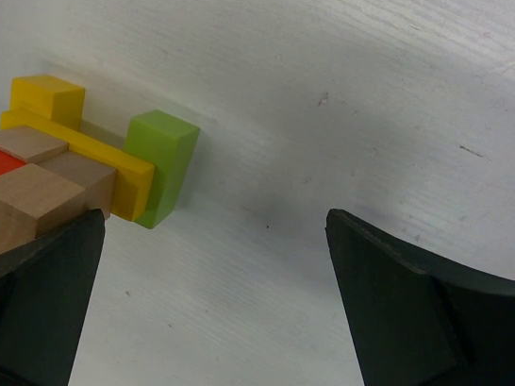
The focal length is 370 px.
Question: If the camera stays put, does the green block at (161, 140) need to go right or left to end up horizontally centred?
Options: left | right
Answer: right

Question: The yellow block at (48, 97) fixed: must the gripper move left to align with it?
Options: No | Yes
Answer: Yes

